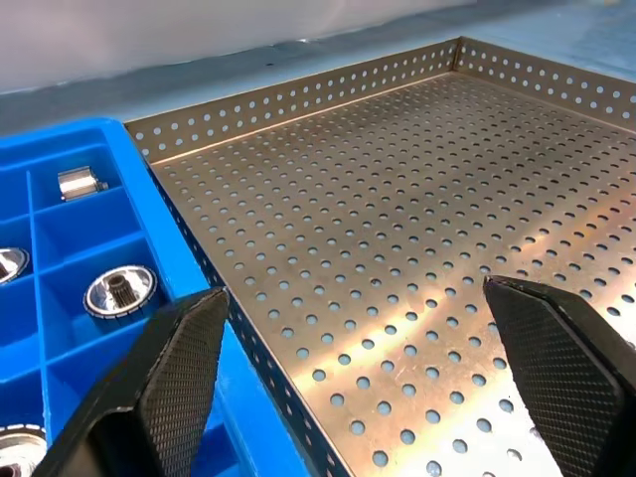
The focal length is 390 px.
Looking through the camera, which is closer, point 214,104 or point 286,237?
point 286,237

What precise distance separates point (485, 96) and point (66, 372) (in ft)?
1.48

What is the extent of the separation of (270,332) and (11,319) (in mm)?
126

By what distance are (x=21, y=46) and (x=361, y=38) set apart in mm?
430

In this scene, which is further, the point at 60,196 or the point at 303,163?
the point at 303,163

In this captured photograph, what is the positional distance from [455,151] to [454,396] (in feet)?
0.76

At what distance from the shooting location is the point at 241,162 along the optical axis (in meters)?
0.34

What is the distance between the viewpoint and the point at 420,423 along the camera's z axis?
0.568ft

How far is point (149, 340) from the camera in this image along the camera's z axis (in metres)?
0.07

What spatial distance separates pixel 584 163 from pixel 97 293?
1.236 feet

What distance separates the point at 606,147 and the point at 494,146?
100mm

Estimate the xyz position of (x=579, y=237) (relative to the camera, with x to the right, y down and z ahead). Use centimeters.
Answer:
(18.0, -0.3, 27.1)

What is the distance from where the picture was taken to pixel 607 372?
0.06 meters

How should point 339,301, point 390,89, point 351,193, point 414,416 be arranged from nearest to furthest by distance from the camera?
point 414,416
point 339,301
point 351,193
point 390,89

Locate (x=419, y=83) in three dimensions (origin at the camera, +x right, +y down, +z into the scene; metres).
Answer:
(0.118, -0.187, 0.464)

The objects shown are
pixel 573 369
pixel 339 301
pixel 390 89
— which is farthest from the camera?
pixel 390 89

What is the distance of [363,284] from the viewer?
23.5cm

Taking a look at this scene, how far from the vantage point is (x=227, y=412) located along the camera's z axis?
0.11 m

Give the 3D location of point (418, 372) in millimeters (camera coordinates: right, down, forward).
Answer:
(48, 64, 192)

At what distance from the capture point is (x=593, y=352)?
0.07 meters

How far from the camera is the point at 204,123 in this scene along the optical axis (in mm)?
356

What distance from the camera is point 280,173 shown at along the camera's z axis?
324 millimetres

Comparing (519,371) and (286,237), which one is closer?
(519,371)
